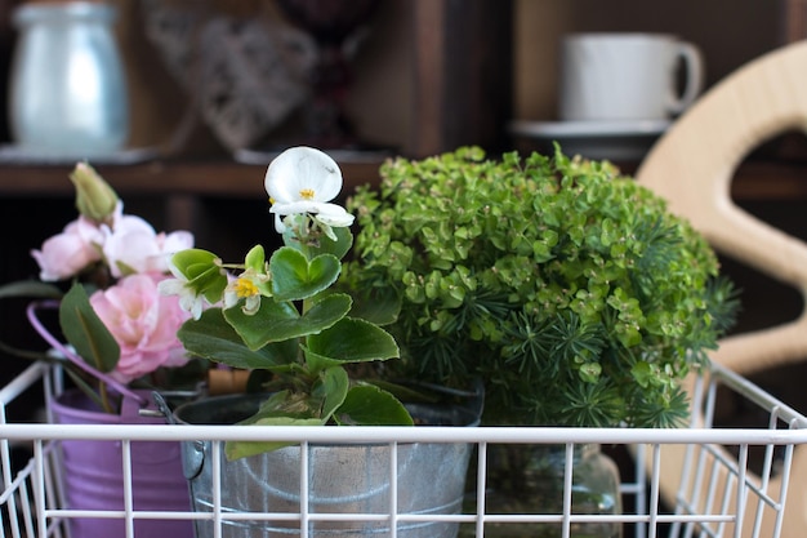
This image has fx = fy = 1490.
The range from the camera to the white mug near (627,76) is 130.4cm.
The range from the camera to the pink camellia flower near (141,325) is 79.2cm.
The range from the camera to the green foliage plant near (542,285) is 73.9cm.
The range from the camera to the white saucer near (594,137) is 126.3cm.
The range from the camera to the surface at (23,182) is 132.6cm.
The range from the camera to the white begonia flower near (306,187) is 69.0cm.
